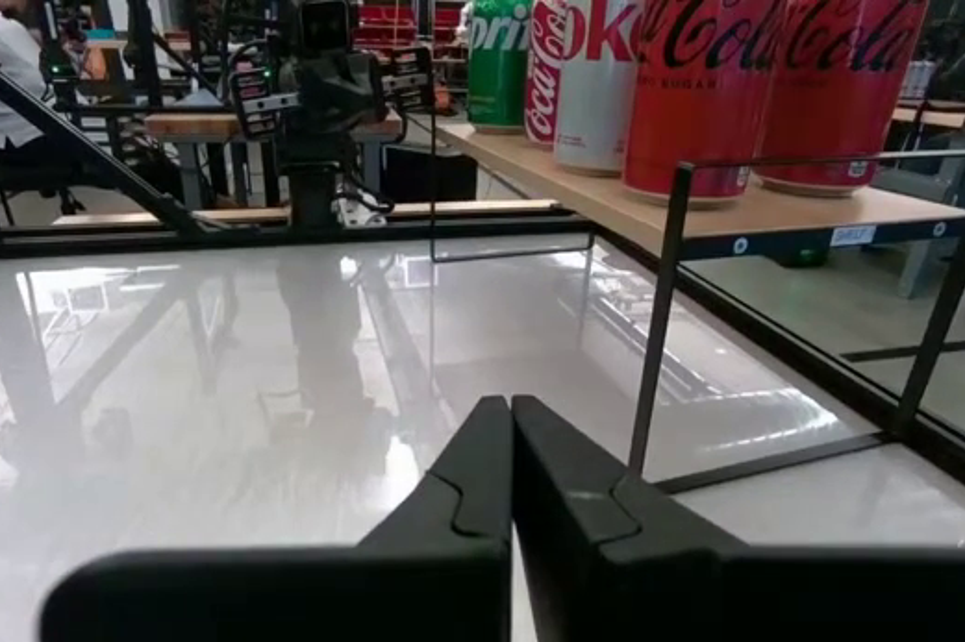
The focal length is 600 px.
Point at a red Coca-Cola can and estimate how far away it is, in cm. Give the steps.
Position in the image: (710, 37)
Edge pixels: (635, 89), (764, 105)
Apparent span = sqrt((764 - 635)^2 + (105 - 89)^2) = 130 px
True span: about 6.2 cm
Distance = focal length * true span / apparent span = 600 * 6.2 / 130 = 28.6 cm
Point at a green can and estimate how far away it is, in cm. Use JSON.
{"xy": [501, 34], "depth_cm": 52.2}
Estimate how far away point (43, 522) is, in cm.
31.2
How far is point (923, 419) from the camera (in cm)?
37.9
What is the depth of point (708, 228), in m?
0.279
